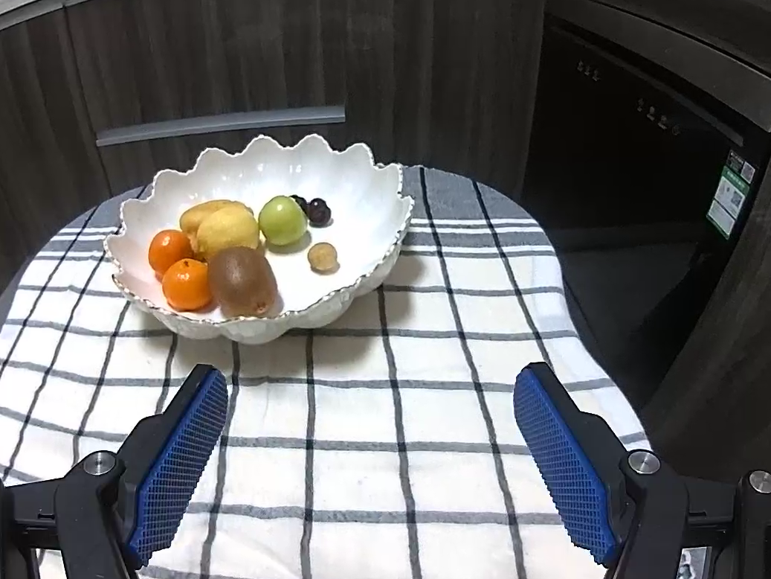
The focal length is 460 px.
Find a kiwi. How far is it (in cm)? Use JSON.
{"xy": [241, 272], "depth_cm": 35.1}
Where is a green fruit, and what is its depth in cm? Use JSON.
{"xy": [282, 218], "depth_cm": 42.4}
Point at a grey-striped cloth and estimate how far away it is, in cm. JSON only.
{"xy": [369, 540], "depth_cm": 22.9}
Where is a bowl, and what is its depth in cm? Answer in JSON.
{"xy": [364, 198], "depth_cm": 46.5}
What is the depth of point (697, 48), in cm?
37.6
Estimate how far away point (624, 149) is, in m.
0.57
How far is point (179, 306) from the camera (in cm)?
36.3
